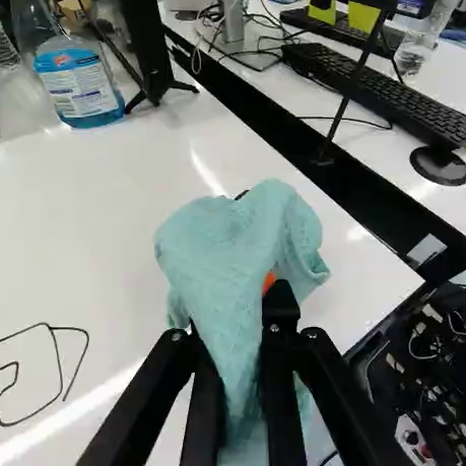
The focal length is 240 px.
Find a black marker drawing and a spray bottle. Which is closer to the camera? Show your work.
Black marker drawing: pixel (59, 364), depth ≈ 22.9 cm
Spray bottle: pixel (85, 85), depth ≈ 38.2 cm
Comparison: 22.9 < 38.2
Closer: black marker drawing
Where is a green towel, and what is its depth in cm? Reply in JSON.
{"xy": [236, 247], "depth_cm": 14.4}
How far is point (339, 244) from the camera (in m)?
0.305
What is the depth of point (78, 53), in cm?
35.2
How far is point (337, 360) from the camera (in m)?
0.110
